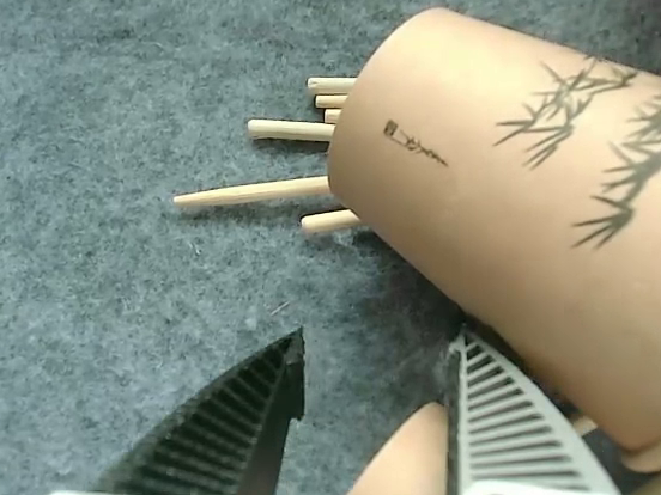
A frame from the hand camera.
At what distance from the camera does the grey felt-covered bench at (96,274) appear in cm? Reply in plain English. That's 17.8 cm.
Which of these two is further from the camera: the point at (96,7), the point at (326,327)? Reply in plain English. The point at (96,7) sits farther back.
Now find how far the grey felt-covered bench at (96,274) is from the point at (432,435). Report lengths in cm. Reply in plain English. They're about 12.7 cm apart.
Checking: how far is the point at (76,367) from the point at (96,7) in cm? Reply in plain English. Estimated: 13.3 cm.
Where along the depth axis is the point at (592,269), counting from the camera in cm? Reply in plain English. Looks like 8.4 cm.
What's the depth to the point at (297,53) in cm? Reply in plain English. It's 18.8 cm away.
